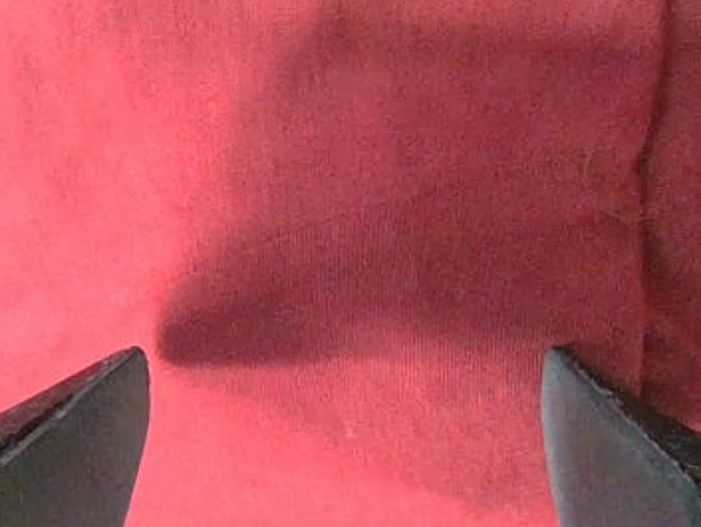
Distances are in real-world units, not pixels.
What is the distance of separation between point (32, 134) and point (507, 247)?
89 millimetres

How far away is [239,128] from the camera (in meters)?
0.131

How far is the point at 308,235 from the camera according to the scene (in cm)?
13.4

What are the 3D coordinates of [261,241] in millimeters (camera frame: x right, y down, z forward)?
(-16, -4, 137)

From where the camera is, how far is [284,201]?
133 millimetres

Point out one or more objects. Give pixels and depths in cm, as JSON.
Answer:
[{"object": "red cloth", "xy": [316, 96], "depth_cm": 12.7}]

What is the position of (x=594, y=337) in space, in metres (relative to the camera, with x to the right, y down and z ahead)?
(0.042, 0.013, 0.133)

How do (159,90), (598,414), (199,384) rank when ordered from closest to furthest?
(598,414) < (159,90) < (199,384)

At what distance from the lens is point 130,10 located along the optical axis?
0.420ft

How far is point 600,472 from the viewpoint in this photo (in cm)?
10.8

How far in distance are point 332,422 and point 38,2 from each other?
91mm

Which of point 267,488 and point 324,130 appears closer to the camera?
point 324,130

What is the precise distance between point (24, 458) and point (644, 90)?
100mm

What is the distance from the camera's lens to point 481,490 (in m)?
0.151

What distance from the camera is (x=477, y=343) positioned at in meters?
0.137

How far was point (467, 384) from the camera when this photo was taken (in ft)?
0.461

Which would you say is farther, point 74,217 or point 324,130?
point 74,217

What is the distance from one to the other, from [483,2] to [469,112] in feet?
0.055
